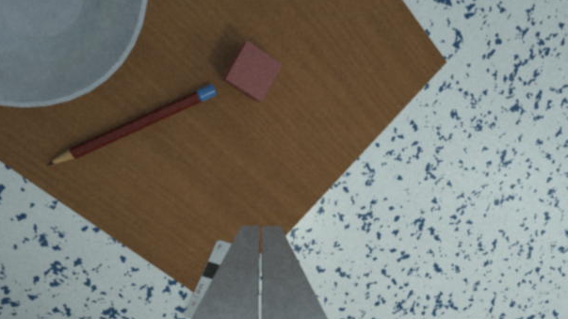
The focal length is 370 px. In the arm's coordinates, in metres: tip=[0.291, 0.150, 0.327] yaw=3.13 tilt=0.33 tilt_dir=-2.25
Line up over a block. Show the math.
Block: at (251, 71)
Where the gripper would land: (206, 140)
Gap right in the picture: about 0.034 m
Gap up in the picture: about 0.055 m
Picture right, in the arm's axes = (cos(yaw), sin(yaw)) = (cos(3.13), sin(3.13)) = (-1.000, 0.012)
Picture up, in the arm's axes = (-sin(yaw), cos(yaw)) = (-0.012, -1.000)
Move = gap right * picture right + gap up * picture up = 0.034 * (-1.000, 0.012) + 0.055 * (-0.012, -1.000) = (-0.035, -0.055) m
Goal = tip + move = (0.291, 0.150) + (-0.035, -0.055) = (0.256, 0.095) m
Distance to move = sqrt((-0.035)^2 + (-0.055)^2) = 0.065 m
Already lined up (within 0.02 m)? 0.065 >= 0.02, so no
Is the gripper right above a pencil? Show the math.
Pencil: at (137, 124)
Where the gripper would land: (206, 140)
Gap right in the picture: about -0.054 m
Gap up in the picture: about 0.015 m
Picture right, in the arm's axes = (cos(yaw), sin(yaw)) = (cos(3.13), sin(3.13)) = (-1.000, 0.012)
Picture up, in the arm's axes = (-sin(yaw), cos(yaw)) = (-0.012, -1.000)
Move = gap right * picture right + gap up * picture up = -0.054 * (-1.000, 0.012) + 0.015 * (-0.012, -1.000) = (0.054, -0.016) m
Goal = tip + move = (0.291, 0.150) + (0.054, -0.016) = (0.345, 0.134) m
Distance to move = sqrt(0.054^2 + (-0.016)^2) = 0.056 m
Lined up (within 0.02 m)? 0.056 >= 0.02, so no
